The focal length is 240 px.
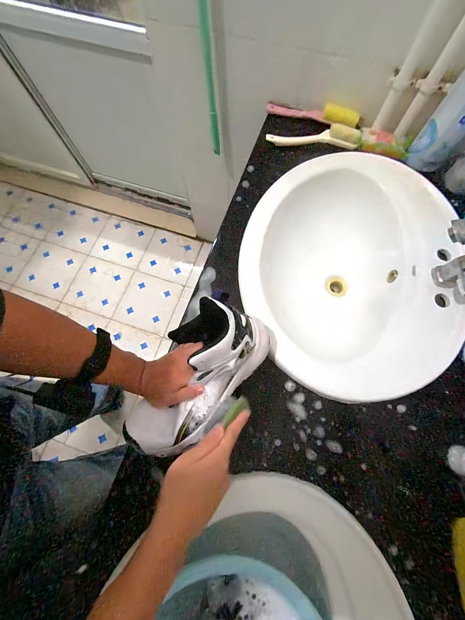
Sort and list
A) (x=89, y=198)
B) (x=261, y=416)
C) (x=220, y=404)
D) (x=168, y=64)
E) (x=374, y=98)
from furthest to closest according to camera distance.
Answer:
(x=89, y=198)
(x=168, y=64)
(x=374, y=98)
(x=261, y=416)
(x=220, y=404)

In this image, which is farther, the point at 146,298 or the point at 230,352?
the point at 146,298

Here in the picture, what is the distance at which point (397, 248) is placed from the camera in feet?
1.75

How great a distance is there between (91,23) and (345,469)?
4.346ft

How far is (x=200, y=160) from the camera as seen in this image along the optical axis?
1.15 m

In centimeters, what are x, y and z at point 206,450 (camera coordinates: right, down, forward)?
(-3.3, 17.8, 30.3)

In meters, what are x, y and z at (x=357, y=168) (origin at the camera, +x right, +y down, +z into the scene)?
(0.280, -0.316, 0.536)

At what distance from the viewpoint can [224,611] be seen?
0.34m

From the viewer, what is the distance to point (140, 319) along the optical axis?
4.239ft

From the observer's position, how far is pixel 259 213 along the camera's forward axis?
1.721 feet

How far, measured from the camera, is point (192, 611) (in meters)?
0.34

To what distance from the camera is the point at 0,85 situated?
3.717 feet

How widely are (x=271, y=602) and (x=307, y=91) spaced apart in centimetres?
115.7

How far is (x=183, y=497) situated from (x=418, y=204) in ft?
2.20

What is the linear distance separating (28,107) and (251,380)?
5.700 feet

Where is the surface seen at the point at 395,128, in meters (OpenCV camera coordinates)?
(0.378, -0.423, 0.557)

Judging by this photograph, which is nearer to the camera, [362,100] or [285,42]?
[285,42]

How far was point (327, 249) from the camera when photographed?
0.62 meters

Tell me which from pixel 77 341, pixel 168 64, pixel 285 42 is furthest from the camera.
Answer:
pixel 168 64

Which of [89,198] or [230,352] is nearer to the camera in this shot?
[230,352]

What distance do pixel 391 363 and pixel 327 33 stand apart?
0.75m

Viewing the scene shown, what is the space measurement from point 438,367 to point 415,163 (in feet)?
1.45

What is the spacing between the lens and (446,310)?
0.45m
